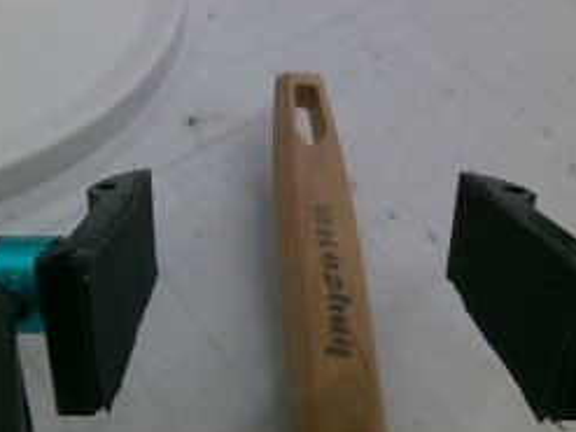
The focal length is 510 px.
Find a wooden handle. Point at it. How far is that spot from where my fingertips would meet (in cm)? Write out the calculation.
Where the fingertips would meet: pixel (297, 215), depth ≈ 11.4 cm
Wooden handle: pixel (334, 386), depth ≈ 11.6 cm
Forward = object depth - fingertip depth = 11.6 - 11.4 = 0.2 cm
Right of the fingertips ≈ 0.9 cm
Down from the fingertips ≈ 3.9 cm
Straight-line distance = √(forward² + right² + down²) = √(0.2² + 0.9² + 3.9²) = 4.0 cm
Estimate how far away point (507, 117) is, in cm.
20.5
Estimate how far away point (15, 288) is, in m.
0.075
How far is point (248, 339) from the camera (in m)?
0.138
